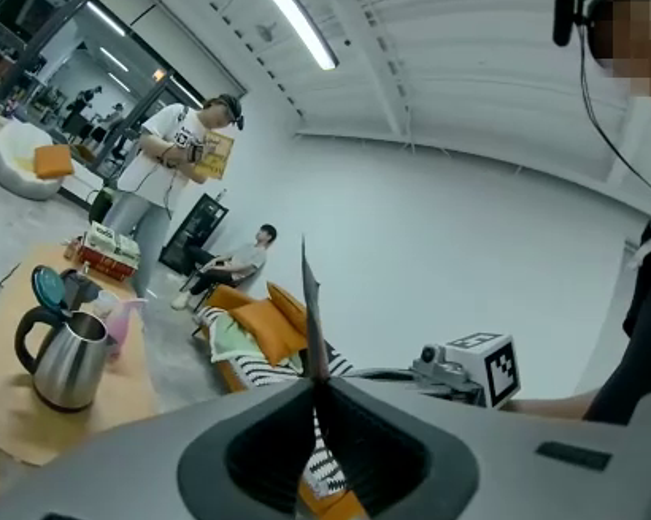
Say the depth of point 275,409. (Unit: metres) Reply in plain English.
0.08m, roughly.

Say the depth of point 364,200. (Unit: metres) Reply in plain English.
2.40m, roughly.

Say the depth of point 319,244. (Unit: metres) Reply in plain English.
2.42m, roughly.

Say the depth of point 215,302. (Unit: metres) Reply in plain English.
1.76m, roughly.

